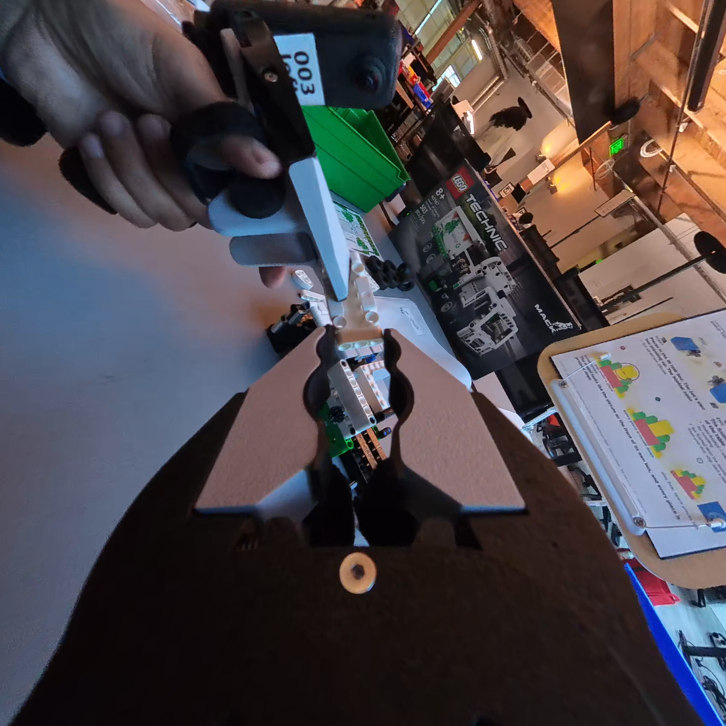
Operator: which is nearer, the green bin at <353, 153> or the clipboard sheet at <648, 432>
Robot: the clipboard sheet
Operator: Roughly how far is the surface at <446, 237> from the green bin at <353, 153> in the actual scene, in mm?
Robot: about 218 mm
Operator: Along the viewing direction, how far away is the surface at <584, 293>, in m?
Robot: about 1.185 m
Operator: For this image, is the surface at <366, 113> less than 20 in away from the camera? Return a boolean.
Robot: false
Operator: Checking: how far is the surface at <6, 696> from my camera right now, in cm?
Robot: about 11.0 cm
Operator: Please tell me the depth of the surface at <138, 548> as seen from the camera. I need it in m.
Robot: about 0.057 m
